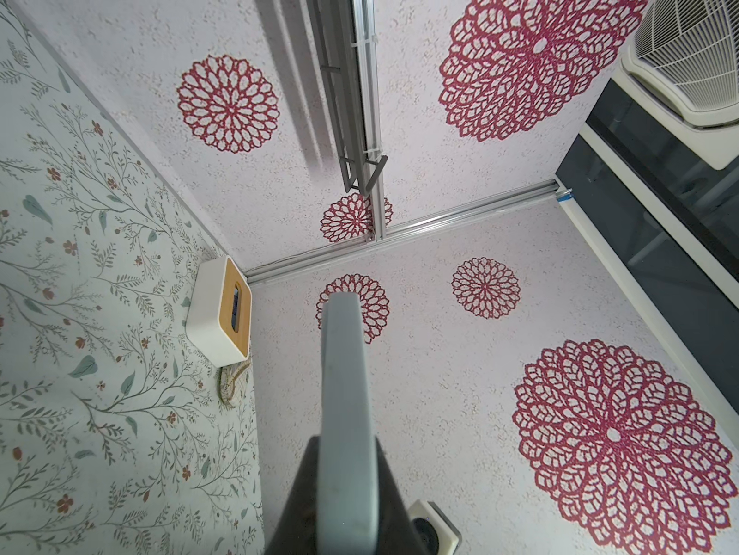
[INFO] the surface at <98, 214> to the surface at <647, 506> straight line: 1.048 m
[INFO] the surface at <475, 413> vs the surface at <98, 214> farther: the surface at <475, 413>
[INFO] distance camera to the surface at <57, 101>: 0.349 m
